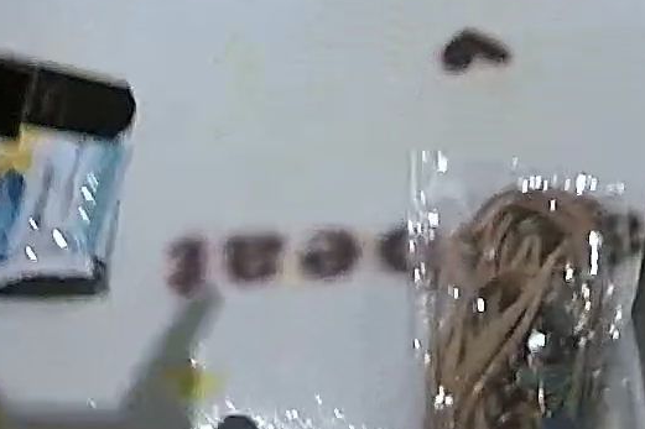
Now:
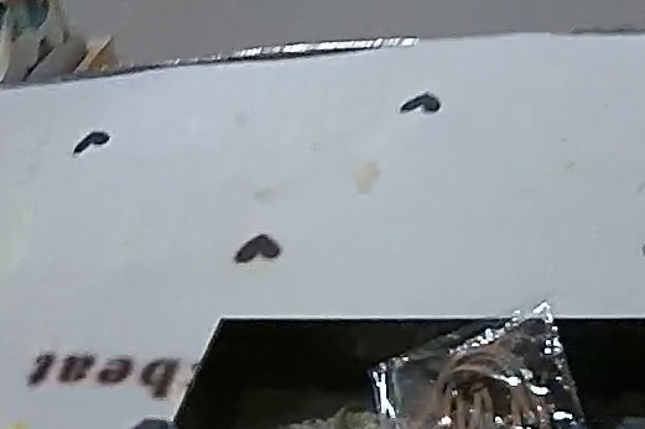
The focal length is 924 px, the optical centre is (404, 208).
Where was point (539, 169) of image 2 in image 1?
out of view
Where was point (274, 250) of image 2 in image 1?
[497, 52]
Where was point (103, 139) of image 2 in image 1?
out of view
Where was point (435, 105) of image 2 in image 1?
out of view
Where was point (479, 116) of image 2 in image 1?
out of view
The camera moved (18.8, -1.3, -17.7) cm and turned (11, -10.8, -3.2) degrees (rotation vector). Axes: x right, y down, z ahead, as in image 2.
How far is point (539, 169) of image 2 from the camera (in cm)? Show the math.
Same point in image 1: out of view, so can't triangulate
Depth ≈ 56.2 cm
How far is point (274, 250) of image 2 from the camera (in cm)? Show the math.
Same point in image 1: (497, 52)
Lens distortion: small
With the camera's turn undone = (497, 52) rotated by (-11, 10.8, 3.2) degrees = (680, 239)
Shift in x = 680 − 274 = 406 px
Pixels from centre = 680 − 404 = 276 px
Depth = (focal length × move right − pixels from centre × move ahead) / shift = (924 × 18.8 − 276 × (-17.7)) / 406 = (17371.2 − (-4885.2)) / 406 = 22256.4 / 406 = 54.8 cm
